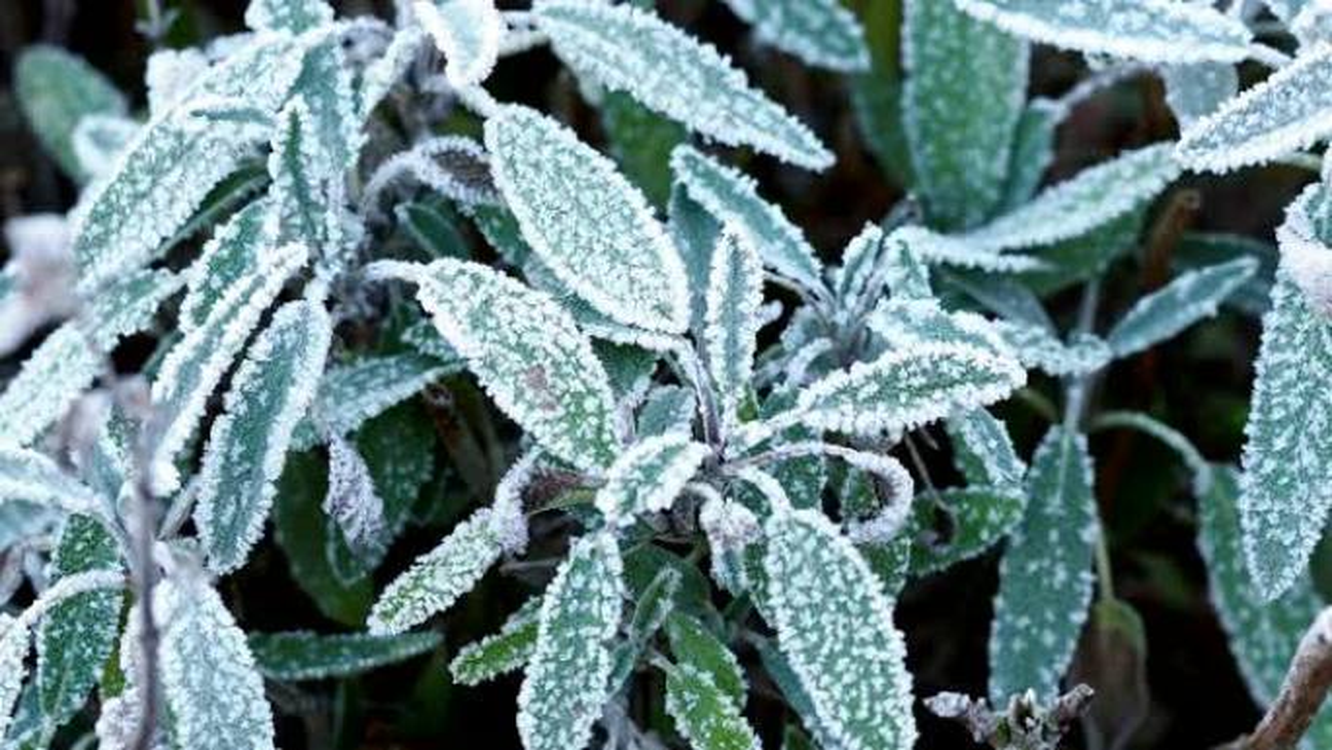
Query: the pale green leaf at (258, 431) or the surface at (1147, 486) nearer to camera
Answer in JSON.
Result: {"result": "pale green leaf at (258, 431)"}
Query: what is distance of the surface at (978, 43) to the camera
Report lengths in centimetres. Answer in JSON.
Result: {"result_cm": 65.0}
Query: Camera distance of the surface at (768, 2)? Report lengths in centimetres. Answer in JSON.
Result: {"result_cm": 65.6}
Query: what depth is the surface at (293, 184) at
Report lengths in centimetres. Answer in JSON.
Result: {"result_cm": 55.2}
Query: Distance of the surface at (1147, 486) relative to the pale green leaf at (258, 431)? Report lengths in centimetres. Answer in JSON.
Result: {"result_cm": 23.4}
